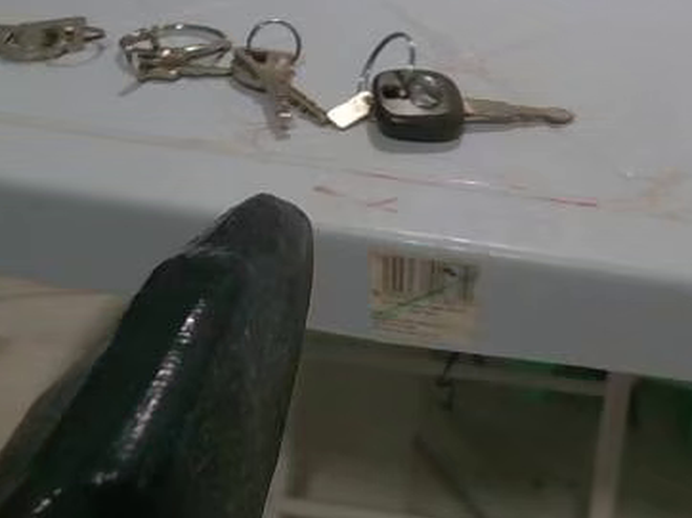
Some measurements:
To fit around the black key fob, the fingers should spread 3.2 centimeters.
